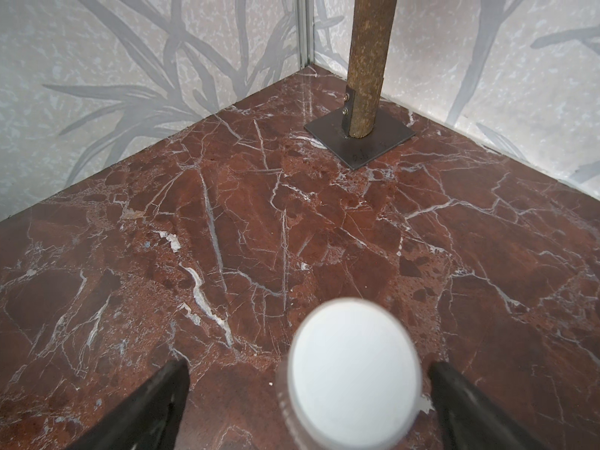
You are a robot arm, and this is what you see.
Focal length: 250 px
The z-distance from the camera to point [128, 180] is 42.6 cm.
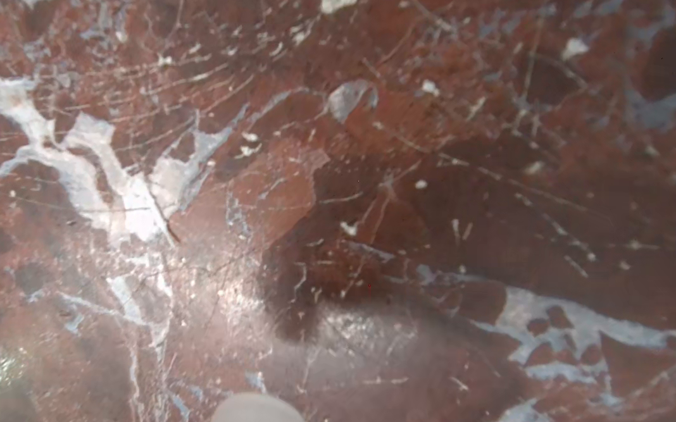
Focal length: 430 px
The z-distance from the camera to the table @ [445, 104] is 11.1 cm.
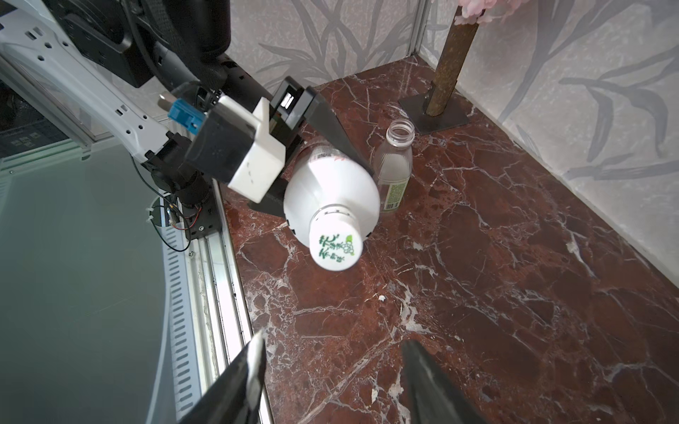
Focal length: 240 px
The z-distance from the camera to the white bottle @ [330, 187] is 16.0 cm.
